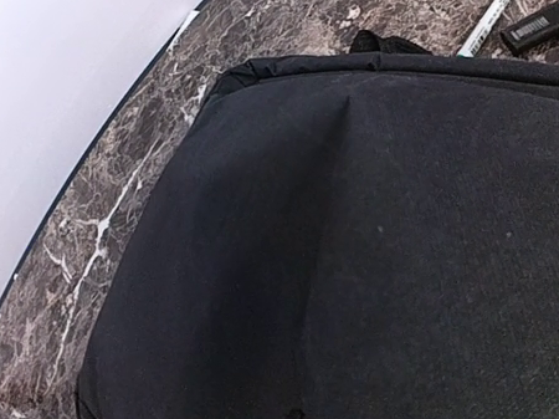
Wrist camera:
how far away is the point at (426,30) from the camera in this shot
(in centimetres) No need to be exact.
about 31 centimetres
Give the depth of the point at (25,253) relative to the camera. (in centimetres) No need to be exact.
about 47 centimetres
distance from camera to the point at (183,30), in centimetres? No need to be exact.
about 44 centimetres
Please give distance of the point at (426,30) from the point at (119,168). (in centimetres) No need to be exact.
about 31 centimetres
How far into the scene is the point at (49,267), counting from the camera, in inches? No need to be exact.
about 17 inches
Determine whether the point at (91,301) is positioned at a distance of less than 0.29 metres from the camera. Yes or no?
no
